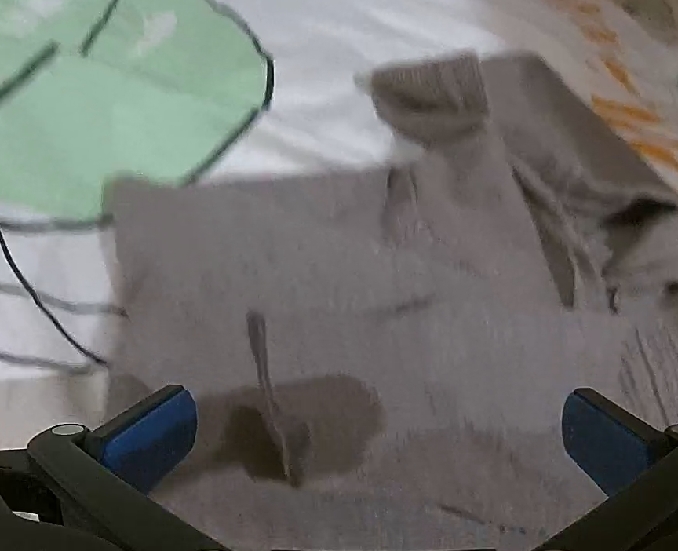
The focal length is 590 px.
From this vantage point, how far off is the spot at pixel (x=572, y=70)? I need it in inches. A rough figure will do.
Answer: 18
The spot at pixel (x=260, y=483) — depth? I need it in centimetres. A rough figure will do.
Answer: 16
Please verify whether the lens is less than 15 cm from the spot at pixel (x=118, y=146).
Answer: No.
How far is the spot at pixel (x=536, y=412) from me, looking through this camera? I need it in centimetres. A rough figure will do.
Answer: 22
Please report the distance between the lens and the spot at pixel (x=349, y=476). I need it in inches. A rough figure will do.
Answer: 7
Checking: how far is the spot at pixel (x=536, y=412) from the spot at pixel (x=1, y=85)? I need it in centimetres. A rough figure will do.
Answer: 26
